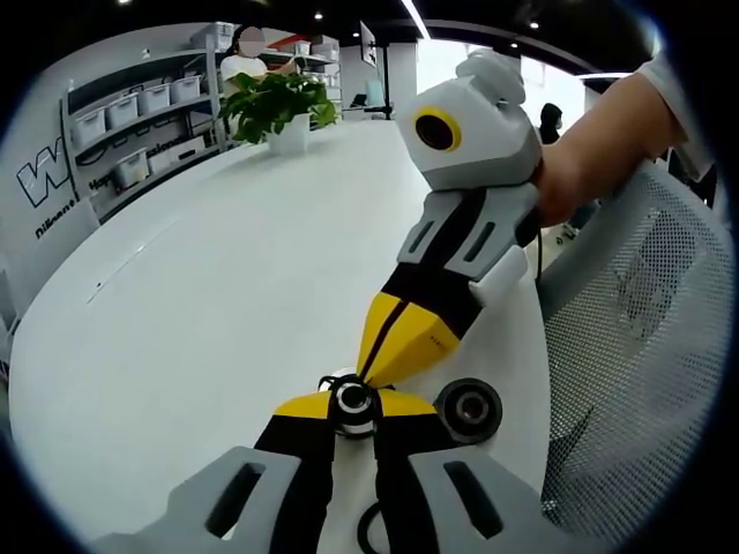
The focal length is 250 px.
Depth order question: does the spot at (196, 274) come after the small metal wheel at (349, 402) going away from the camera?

Yes.

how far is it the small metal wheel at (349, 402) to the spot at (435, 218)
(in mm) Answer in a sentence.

The Euclidean distance from the small metal wheel at (349, 402) to the spot at (435, 218) measures 120 mm.

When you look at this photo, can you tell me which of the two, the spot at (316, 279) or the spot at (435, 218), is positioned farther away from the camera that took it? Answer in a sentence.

For the spot at (316, 279) versus the spot at (435, 218), the deeper object is the spot at (316, 279).

